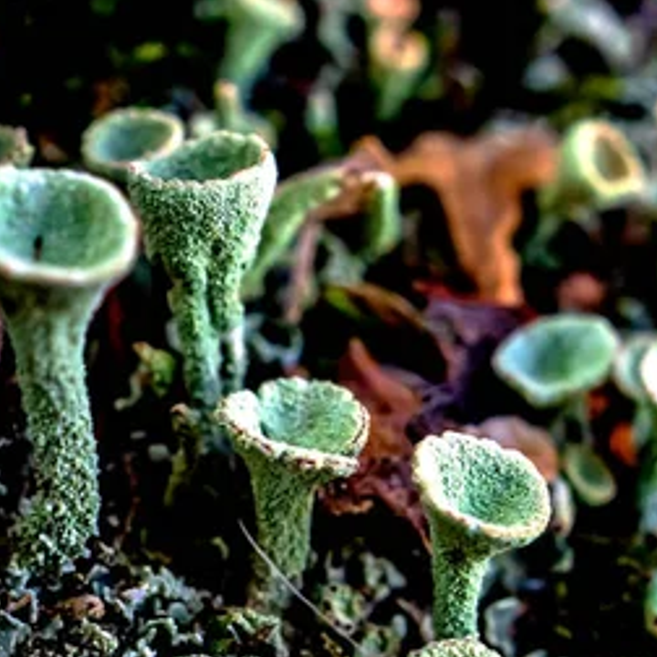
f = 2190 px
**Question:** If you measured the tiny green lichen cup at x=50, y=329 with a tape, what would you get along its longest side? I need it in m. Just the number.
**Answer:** 0.012

